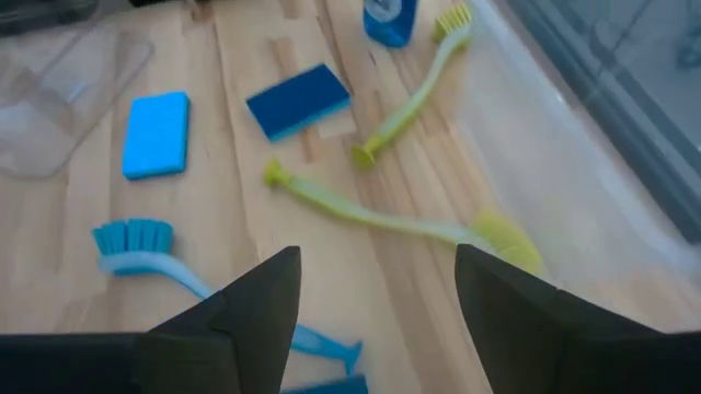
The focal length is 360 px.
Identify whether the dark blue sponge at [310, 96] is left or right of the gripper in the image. Left
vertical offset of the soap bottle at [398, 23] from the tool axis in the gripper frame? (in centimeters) Up: 10.4 cm
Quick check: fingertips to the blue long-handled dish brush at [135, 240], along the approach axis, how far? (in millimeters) 187 mm
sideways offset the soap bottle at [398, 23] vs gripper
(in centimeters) Right: 4.9 cm
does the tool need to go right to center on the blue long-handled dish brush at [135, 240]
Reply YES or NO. NO
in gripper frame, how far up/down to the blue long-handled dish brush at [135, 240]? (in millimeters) Down: 90 mm
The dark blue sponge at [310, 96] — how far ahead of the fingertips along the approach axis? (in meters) 0.325 m
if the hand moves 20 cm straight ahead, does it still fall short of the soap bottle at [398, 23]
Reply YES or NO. YES
